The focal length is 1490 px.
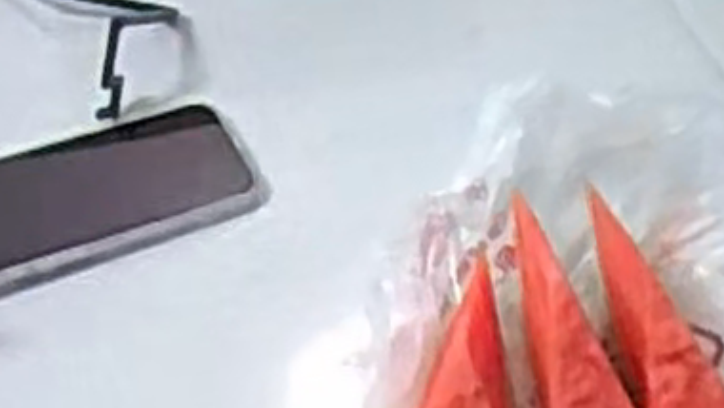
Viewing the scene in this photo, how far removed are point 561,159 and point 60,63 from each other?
1.004 ft

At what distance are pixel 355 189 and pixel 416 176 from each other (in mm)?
37

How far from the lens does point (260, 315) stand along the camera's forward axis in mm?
756

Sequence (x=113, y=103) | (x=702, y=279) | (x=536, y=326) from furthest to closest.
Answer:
(x=113, y=103), (x=702, y=279), (x=536, y=326)

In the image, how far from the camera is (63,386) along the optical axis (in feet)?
2.42

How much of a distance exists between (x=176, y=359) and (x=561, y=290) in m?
0.21

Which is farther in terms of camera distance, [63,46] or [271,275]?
[63,46]

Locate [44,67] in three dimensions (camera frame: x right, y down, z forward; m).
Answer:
(-0.185, -0.080, 0.886)

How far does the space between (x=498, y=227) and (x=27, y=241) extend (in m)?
0.24

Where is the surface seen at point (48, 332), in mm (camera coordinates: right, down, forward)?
(-154, 63, 751)

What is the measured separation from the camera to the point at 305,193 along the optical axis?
80.6cm

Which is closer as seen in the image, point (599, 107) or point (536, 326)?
point (536, 326)

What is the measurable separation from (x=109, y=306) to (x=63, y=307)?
2.2cm

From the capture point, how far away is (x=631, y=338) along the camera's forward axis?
26.22 inches

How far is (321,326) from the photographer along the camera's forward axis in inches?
29.32

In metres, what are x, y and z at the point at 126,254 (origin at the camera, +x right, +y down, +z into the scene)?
(-0.120, 0.026, 0.779)

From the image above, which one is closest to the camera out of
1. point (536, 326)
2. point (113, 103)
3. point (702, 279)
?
point (536, 326)

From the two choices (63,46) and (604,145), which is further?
(63,46)

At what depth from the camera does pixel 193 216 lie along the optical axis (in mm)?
794

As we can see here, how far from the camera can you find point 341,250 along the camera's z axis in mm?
777

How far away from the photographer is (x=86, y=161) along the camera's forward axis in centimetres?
82.2

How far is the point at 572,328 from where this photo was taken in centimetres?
63.9

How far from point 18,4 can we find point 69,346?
0.27m
